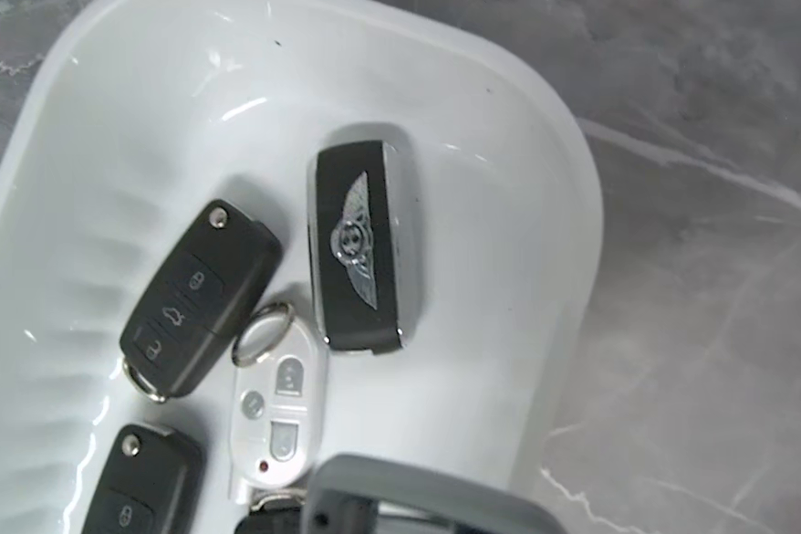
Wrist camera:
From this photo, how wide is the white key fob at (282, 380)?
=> It's about 3.0 cm across.
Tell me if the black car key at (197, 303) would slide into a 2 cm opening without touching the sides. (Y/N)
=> N.
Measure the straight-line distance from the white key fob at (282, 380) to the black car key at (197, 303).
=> Around 3.7 cm.
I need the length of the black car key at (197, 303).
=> Around 6.7 cm long.
